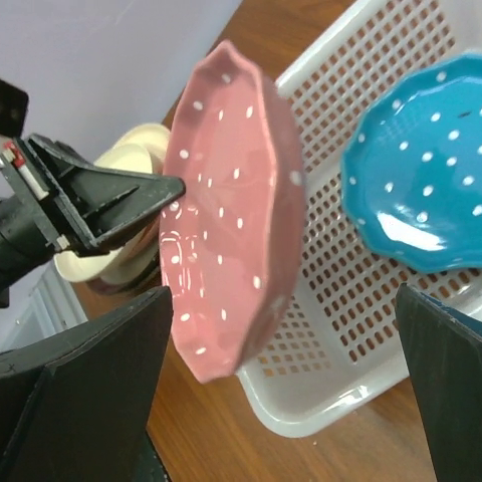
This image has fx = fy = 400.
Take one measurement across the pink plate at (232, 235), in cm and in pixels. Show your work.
Real span ≈ 16.0 cm
Edges: (222, 376), (243, 57)
Span in pixels = √((243 - 222)² + (376 - 57)²) = 320 px
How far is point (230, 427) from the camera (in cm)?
39.8
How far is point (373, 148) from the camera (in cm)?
38.3
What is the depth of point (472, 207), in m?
0.316
